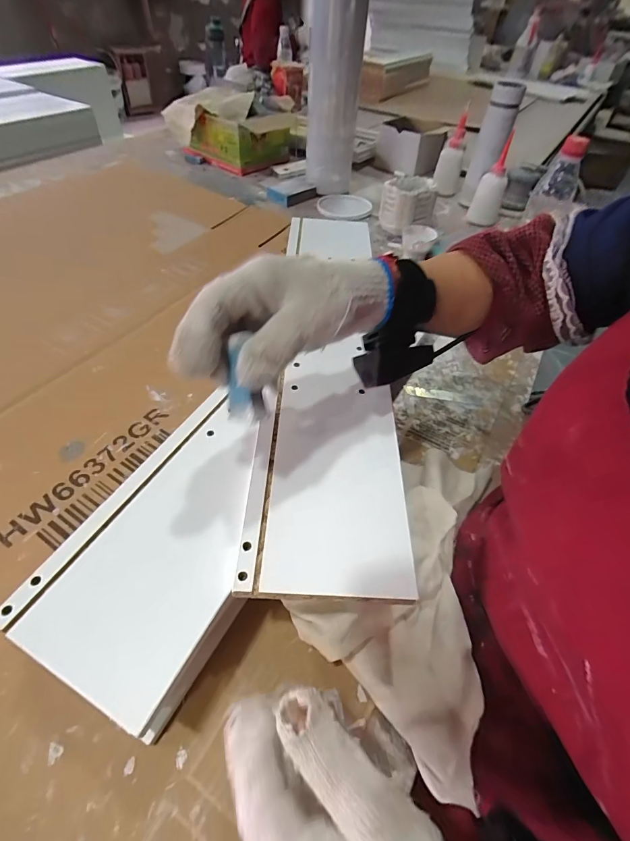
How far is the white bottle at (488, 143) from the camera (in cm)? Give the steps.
Edges: (509, 79), (468, 207)
True span ≈ 30.0 cm
Span in the image = √((509 − 468)² + (207 − 79)²) = 134 px
Focal length ≈ 380 px
Depth = focal length × true span ÷ span in the image = 380 × 30.0 ÷ 134 = 85.1 cm
